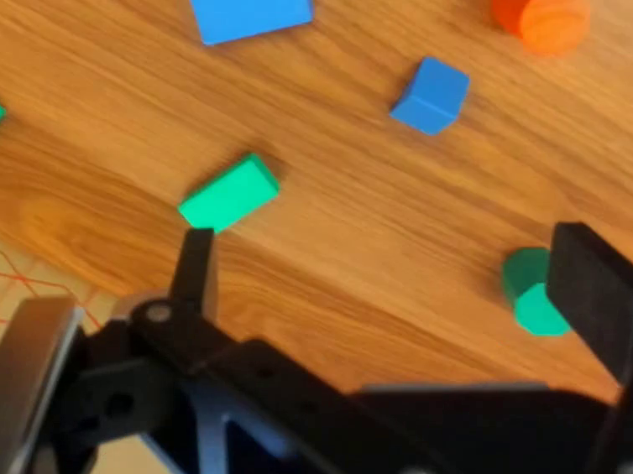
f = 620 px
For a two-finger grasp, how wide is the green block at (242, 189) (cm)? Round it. 3 centimeters
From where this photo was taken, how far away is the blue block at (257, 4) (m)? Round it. 0.32 meters
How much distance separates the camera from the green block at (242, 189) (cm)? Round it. 38 centimeters
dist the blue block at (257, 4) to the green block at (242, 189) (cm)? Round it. 11 centimeters
